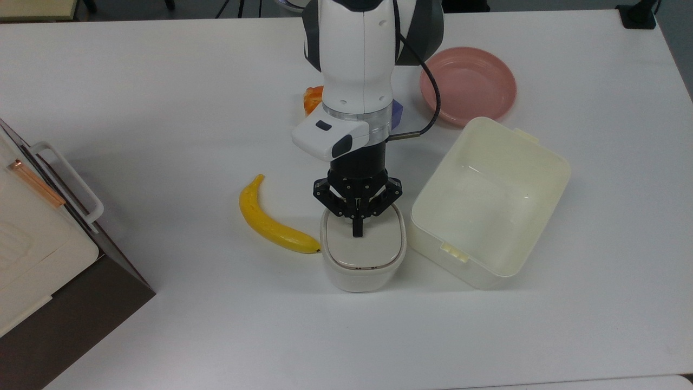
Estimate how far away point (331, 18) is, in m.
0.51
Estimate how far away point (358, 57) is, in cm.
52.2
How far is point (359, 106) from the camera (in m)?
0.56
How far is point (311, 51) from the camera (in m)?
0.59
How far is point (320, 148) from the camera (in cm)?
55.6
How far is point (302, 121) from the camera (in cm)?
59.0
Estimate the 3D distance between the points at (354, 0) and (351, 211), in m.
0.30
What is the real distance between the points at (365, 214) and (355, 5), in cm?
30.3
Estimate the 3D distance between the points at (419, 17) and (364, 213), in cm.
27.6
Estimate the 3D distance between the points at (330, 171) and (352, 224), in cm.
10.1
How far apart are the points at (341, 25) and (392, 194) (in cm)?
25.6
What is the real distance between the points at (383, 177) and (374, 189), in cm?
2.3
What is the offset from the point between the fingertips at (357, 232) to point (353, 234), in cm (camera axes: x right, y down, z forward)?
-0.6, 0.2, -1.2
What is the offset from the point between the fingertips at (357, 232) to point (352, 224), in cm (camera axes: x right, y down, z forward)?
-0.9, -1.4, -1.9
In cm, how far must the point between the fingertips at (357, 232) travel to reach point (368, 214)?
4.7
